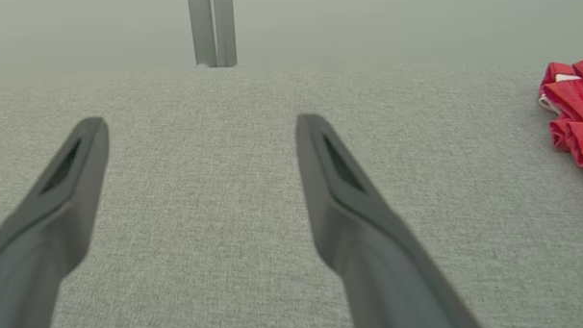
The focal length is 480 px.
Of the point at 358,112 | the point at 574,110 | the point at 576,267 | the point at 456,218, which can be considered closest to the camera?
the point at 576,267

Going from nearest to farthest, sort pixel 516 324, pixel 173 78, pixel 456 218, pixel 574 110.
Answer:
pixel 516 324 → pixel 456 218 → pixel 574 110 → pixel 173 78

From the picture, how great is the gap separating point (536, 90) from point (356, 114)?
0.531ft

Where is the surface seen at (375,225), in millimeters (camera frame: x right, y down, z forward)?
(14, 10, 87)

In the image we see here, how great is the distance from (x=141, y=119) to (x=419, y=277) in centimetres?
35.4

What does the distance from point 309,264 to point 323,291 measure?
0.060ft

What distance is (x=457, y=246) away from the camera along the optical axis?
0.957ft

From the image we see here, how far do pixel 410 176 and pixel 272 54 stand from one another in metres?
0.52

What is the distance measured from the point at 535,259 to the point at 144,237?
212mm

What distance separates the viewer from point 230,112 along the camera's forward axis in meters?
0.41

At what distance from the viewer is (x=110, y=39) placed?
81.0cm

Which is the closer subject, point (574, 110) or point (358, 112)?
point (574, 110)

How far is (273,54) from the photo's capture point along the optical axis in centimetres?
80.6

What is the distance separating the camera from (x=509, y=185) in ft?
1.10

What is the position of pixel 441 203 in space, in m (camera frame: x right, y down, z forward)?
(0.088, 0.022, 0.319)

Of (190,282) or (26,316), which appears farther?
(190,282)

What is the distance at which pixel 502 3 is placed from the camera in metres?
0.75

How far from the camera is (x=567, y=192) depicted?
1.086ft

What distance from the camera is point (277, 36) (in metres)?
0.79

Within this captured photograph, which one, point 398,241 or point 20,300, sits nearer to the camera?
point 20,300

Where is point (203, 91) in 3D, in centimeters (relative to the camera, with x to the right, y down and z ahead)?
(-8.2, -6.7, 44.5)

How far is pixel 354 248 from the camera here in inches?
3.42

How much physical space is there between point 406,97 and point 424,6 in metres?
0.39
